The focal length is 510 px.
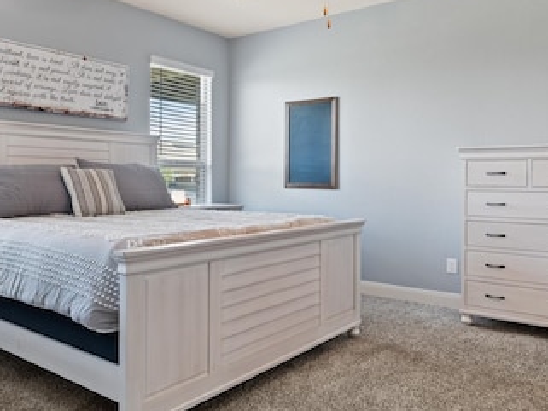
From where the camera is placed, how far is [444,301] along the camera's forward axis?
4.16 meters

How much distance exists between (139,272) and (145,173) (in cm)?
204

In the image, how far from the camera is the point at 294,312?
8.97 ft

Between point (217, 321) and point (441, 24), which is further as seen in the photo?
point (441, 24)

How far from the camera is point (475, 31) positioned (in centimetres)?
396

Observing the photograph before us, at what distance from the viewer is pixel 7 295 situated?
7.35ft

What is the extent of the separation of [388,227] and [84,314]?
121 inches

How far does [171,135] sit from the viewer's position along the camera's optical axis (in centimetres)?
482

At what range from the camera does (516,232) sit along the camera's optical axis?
3495 mm

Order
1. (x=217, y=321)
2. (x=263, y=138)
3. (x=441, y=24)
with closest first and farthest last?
(x=217, y=321) < (x=441, y=24) < (x=263, y=138)

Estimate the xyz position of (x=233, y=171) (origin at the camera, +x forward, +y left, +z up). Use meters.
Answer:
(5.43, 0.46, 0.38)

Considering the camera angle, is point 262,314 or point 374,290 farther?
point 374,290

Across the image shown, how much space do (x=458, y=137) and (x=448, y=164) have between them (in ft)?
0.74

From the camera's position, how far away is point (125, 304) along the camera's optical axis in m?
1.81

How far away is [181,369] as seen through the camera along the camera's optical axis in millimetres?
2057

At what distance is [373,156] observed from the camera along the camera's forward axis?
449 cm

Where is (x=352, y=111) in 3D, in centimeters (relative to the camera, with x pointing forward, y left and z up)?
(458, -69, 85)

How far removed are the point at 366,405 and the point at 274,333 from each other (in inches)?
21.0

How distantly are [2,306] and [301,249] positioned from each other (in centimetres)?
154

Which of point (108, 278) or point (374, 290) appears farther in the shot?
point (374, 290)

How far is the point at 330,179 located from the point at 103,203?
2227 millimetres

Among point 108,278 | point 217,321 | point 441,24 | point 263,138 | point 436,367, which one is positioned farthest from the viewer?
point 263,138

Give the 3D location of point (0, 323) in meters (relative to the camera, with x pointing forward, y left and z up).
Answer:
(2.42, 1.35, -0.58)
